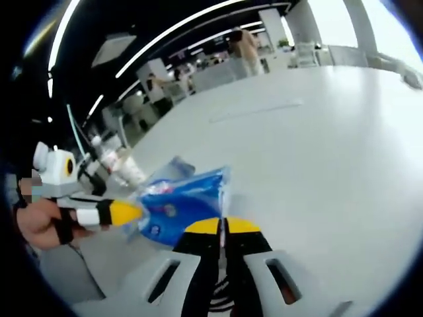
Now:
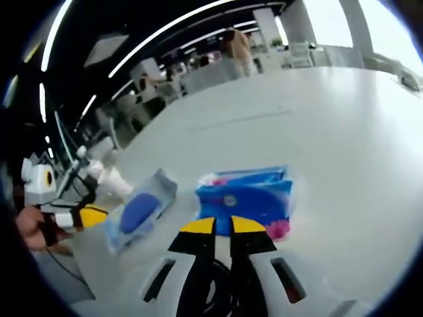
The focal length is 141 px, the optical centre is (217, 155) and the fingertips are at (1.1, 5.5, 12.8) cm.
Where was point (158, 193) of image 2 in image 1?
[175, 177]
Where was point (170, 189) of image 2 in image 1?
[189, 173]
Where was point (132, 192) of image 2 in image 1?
[147, 180]
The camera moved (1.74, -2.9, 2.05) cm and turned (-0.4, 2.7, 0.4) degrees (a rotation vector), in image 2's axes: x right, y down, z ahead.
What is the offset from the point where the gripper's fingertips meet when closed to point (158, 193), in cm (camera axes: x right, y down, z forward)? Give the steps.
Same point in image 1: (175, 177)
Lens distortion: too large to triangulate
Estimated depth: about 25.0 cm
Right of the camera: about -11.6 cm
Down from the camera: about 7.5 cm
Offset = (right, down, depth) - fingertips = (-11.6, 7.5, 25.0) - (1.1, 5.5, 12.8) = (-12.7, 2.0, 12.2) cm
Between the fingers? no
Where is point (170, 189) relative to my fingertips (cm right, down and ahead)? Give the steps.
Same point in image 1: (189, 173)
Lens distortion: too large to triangulate
Estimated depth: about 23.6 cm
Right of the camera: about -8.4 cm
Down from the camera: about 6.2 cm
Offset = (right, down, depth) - fingertips = (-8.4, 6.2, 23.6) - (1.1, 5.5, 12.8) = (-9.5, 0.7, 10.8) cm
Between the fingers? no
